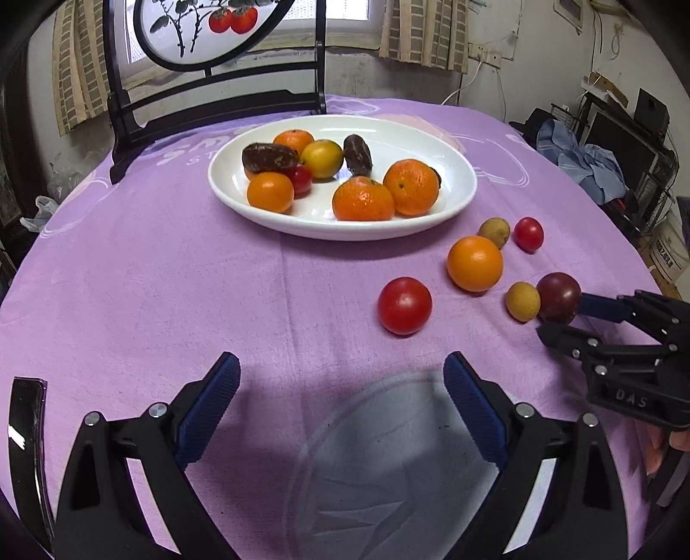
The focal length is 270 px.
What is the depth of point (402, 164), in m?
0.184
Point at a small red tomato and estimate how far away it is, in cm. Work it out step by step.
Pixel: (403, 306)
Edge pixels: (383, 326), (424, 285)
Size in pixels = √((424 - 383)² + (326 - 285)²) = 58 px
Physical size ≈ 3.1 cm
Distance = focal length · physical size / size in pixels = 270 · 3.1 / 58 = 14.4 cm
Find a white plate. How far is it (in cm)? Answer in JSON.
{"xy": [391, 142], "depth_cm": 29.4}
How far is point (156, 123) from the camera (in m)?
0.301
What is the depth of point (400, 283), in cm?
13.7
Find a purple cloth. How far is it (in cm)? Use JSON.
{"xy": [145, 278], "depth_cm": 16.3}
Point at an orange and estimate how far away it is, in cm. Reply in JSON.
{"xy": [475, 261], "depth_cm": 14.9}
